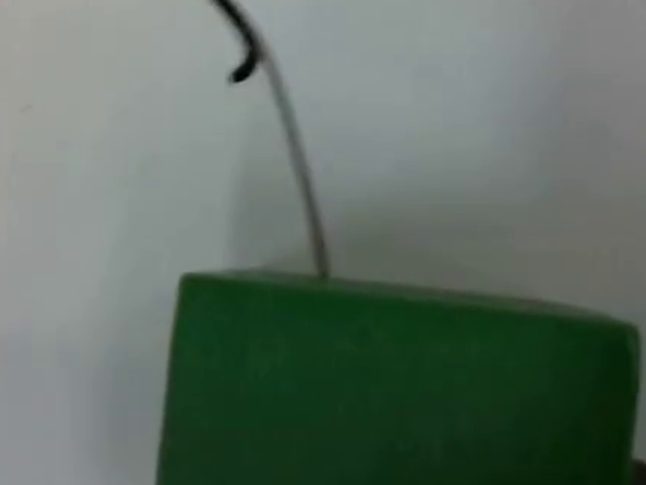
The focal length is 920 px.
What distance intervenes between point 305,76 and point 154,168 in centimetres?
3.0

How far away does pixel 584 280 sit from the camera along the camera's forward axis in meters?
0.148

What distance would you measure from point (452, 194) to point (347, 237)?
0.72 inches

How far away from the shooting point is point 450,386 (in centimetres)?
9.5

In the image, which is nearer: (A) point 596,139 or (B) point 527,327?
(B) point 527,327

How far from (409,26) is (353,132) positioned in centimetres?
1.9

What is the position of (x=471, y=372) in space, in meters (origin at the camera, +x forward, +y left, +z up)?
(0.094, -0.015, -0.013)

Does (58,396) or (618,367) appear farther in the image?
(58,396)

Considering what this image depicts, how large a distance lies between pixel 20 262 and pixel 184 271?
0.029 meters

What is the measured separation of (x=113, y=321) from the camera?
155mm

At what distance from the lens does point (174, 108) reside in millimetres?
156

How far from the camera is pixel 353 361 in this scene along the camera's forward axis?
0.317 feet

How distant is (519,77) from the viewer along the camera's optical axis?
150 millimetres

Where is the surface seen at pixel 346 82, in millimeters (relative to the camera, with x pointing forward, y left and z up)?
(153, -4, 26)

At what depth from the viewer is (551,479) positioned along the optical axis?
0.093 meters

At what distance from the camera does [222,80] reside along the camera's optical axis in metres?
0.155

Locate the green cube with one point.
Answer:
(388,446)
